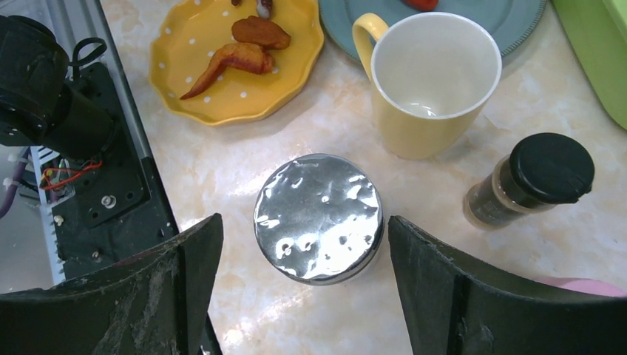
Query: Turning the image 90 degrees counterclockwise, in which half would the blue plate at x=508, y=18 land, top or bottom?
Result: Top
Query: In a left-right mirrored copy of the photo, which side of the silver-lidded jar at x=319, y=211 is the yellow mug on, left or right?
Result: Left
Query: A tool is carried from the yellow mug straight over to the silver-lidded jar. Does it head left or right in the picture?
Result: Left
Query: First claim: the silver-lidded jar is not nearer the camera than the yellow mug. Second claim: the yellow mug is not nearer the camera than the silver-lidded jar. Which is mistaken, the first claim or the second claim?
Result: The first claim
